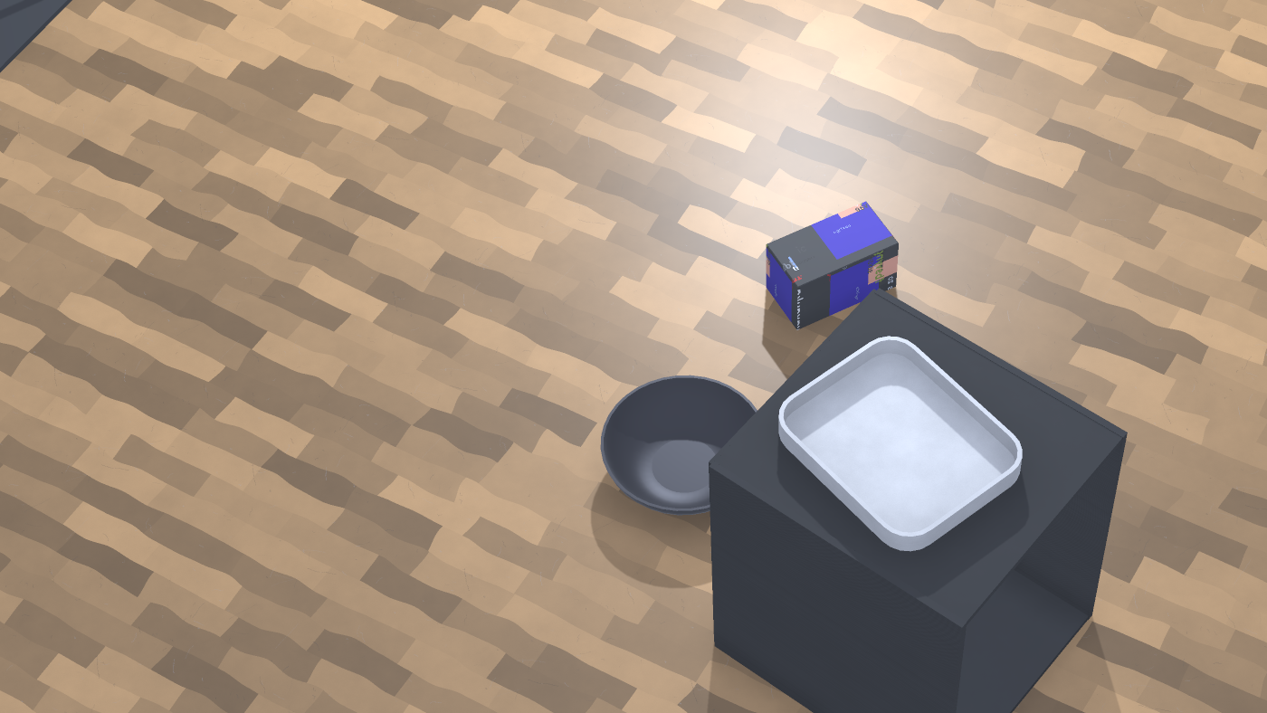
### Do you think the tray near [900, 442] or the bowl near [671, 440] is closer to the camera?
The tray.

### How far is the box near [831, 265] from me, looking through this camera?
About 8.8 ft.

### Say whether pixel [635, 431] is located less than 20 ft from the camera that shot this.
Yes.

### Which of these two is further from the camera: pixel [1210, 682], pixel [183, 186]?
Pixel [183, 186].

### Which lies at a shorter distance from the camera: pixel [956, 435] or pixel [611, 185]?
Pixel [956, 435].

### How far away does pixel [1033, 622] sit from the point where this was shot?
About 8.2 ft.

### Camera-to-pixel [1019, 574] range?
About 8.3 ft.

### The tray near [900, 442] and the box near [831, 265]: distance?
About 1.5 ft.

